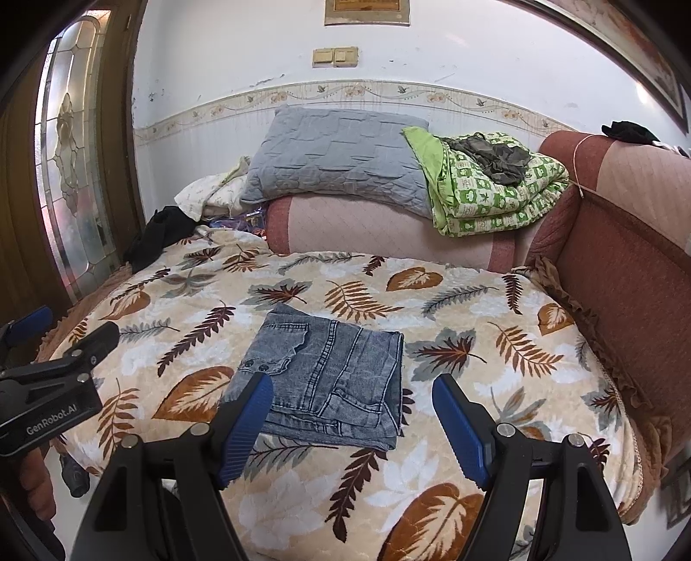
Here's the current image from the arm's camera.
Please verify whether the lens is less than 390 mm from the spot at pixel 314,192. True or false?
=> false
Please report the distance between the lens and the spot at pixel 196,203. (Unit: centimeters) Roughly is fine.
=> 75 cm
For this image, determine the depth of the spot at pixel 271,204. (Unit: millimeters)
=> 789 mm
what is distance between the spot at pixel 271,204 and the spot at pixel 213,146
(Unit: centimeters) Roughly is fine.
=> 53 cm
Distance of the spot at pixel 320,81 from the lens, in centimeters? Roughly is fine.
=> 73 cm
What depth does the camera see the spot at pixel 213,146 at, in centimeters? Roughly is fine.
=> 91 cm
